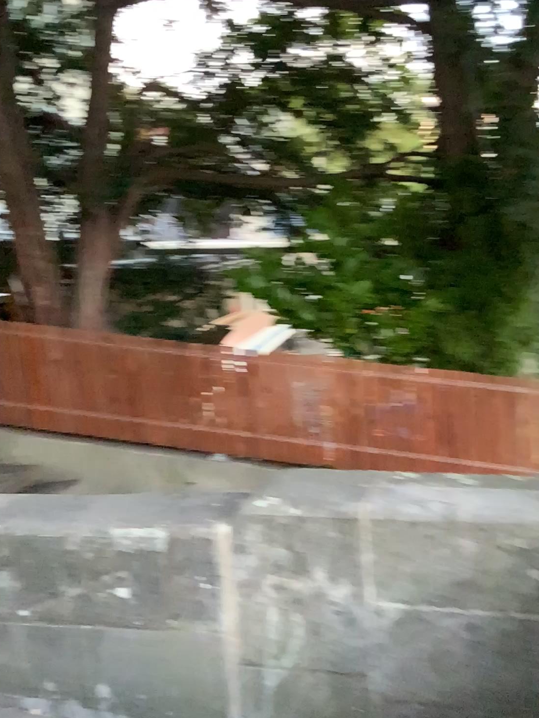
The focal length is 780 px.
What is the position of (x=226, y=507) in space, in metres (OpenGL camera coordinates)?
(-0.14, -0.48, -2.50)

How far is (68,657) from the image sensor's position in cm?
266

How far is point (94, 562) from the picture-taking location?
2.60 metres

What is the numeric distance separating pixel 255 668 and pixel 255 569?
33 cm

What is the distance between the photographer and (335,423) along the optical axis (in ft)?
9.09

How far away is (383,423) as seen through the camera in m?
2.72

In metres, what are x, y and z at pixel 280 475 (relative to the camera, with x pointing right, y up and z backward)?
(0.04, -0.41, -2.75)

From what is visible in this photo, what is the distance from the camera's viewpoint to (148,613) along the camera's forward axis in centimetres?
256

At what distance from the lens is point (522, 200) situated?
383cm

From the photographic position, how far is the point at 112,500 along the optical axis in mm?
2920

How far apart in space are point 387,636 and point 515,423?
2.65 ft

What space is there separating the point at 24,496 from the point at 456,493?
1.69 metres

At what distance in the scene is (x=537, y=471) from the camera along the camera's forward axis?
251 centimetres

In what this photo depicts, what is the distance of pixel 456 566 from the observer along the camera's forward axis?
2240 mm

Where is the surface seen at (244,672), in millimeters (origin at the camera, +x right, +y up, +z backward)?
(-82, -1008, -2489)
